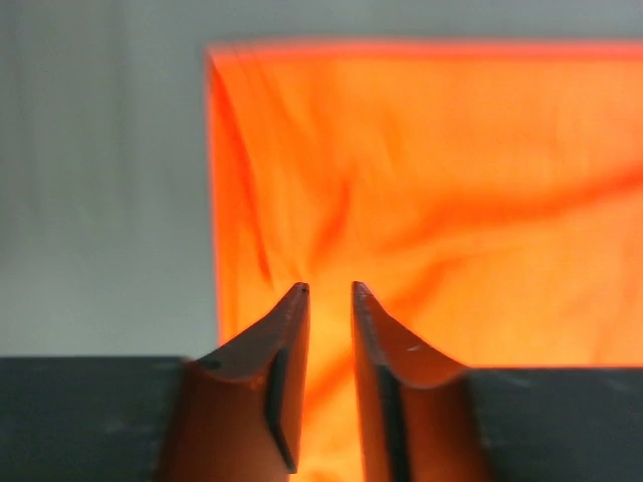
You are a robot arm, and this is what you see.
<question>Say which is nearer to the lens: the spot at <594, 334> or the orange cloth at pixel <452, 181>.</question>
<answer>Pretty sure it's the orange cloth at pixel <452, 181>.</answer>
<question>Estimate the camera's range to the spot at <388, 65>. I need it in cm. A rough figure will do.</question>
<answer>The depth is 19 centimetres.</answer>
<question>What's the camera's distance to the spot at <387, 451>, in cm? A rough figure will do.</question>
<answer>About 6 centimetres from the camera.</answer>
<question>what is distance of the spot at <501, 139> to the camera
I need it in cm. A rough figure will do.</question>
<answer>Close to 22 centimetres.</answer>
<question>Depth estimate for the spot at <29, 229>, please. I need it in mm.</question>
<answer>I'd say 177 millimetres.</answer>
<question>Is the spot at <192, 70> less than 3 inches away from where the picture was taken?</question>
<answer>no</answer>
